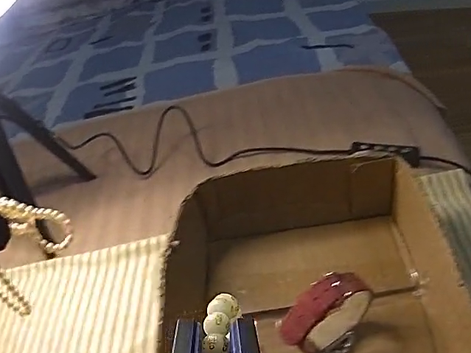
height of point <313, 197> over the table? 1.5 in
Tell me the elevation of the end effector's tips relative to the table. 6.4 in
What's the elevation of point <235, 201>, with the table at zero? 1.7 in
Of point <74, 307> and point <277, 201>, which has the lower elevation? point <74, 307>
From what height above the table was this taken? 10.7 in
